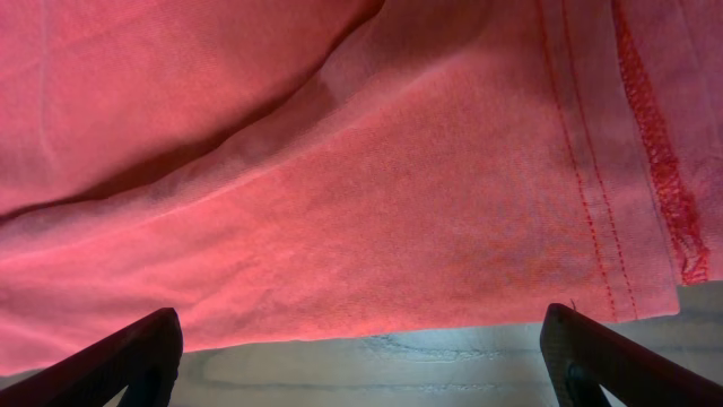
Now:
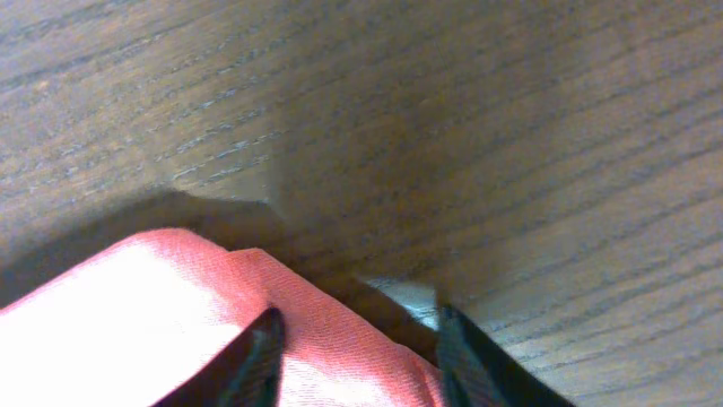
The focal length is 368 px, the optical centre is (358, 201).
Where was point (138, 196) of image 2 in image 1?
out of view
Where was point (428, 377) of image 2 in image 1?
moved
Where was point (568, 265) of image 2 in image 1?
out of view
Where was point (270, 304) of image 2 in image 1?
moved
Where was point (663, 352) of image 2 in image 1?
out of view
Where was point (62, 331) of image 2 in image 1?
out of view
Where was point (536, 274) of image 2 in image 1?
out of view
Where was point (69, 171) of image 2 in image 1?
out of view
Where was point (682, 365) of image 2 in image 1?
out of view
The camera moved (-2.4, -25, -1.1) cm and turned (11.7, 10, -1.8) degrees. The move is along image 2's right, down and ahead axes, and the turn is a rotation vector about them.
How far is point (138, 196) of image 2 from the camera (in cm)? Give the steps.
In image 1: out of view, so can't triangulate
Depth ≈ 9.9 cm
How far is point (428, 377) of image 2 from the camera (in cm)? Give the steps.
In image 1: it moved, so can't triangulate
Depth ≈ 9.1 cm
